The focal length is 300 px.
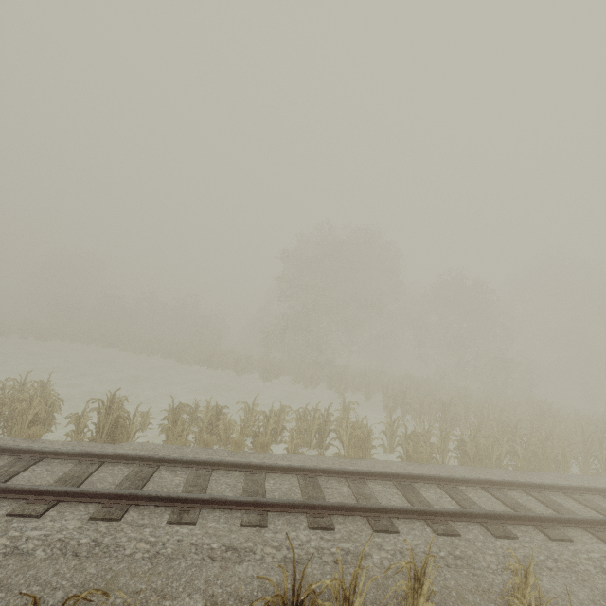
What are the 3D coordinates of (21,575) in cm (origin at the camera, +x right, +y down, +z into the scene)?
(-372, 359, 400)

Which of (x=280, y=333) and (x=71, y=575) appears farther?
(x=280, y=333)

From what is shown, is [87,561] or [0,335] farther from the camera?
[0,335]

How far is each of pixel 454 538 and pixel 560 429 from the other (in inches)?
450

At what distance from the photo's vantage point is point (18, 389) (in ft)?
35.1

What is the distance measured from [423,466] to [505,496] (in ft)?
7.51

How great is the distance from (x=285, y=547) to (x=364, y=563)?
131cm

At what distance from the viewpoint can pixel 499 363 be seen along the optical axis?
2464cm

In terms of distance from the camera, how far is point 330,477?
751 centimetres

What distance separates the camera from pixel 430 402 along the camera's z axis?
16328mm

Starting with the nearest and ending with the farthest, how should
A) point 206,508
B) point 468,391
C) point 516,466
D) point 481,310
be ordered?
point 206,508
point 516,466
point 468,391
point 481,310

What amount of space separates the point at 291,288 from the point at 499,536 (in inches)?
890

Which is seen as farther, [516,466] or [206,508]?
[516,466]

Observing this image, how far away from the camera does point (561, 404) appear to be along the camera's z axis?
27391 millimetres

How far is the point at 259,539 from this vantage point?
5047mm

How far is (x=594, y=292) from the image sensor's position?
31391mm

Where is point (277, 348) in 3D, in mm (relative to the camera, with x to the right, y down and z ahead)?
(-2299, 4208, 27766)

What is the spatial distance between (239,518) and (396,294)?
30116 millimetres

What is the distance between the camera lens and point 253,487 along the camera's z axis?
6508 millimetres

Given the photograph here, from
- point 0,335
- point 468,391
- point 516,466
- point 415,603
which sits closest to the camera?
point 415,603

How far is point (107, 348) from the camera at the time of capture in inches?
1238
